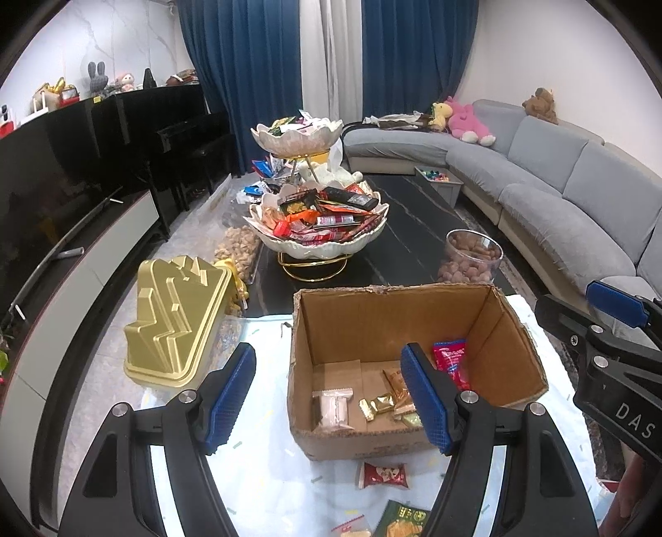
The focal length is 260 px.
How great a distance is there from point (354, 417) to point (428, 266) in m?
0.363

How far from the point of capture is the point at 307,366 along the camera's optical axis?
0.286 meters

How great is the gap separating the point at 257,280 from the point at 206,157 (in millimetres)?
1597

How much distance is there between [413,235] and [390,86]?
7.305 feet

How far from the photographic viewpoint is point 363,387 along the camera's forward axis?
320mm

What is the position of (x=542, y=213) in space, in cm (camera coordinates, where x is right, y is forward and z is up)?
(88.5, 74.8, 27.8)

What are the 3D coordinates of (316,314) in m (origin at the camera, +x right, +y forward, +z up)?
(-0.013, 0.277, -0.036)

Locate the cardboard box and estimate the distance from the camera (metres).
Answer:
[414,326], 0.297 metres

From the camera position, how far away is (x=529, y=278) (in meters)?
1.024

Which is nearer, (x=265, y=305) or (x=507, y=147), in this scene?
(x=265, y=305)

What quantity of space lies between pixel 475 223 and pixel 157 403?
1770 mm

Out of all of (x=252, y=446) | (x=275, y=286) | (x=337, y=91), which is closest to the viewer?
(x=252, y=446)

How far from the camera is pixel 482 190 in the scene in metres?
1.224

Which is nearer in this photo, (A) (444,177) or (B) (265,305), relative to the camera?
(B) (265,305)

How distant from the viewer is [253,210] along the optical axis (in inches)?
19.37

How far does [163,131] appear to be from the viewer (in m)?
1.069

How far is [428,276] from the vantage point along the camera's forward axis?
498 millimetres

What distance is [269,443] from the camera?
0.886 feet

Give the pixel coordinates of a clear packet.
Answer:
[333,409]
